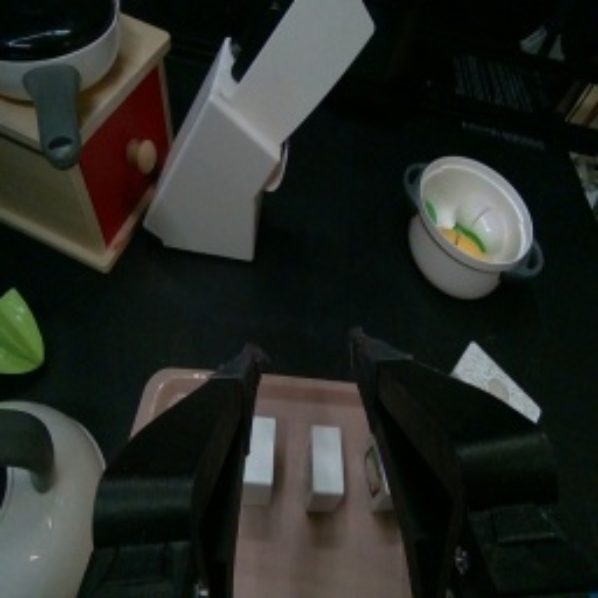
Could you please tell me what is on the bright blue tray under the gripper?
The tray is pinkish, not blue; it holds small whitish blocks.
Which of the point at (505,318) and the point at (54,554) is at the greater distance from the camera?
point at (505,318)
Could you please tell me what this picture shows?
A black gripper reaches over a pinkish tray holding small white blocks on a dark surface, with a white slanted block-shaped holder, a kettle-like item, pots and a wooden box with a red front around it.
Work out which of the point at (36,540) and the point at (244,568) is closer to the camera.
point at (36,540)
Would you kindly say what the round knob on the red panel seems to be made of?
It seems to be made of light-coloured wood.
Does the point at pixel (295,412) lie farther from the camera than the point at (349,148)? Reply YES or NO.
NO
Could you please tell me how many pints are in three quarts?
Six pints.
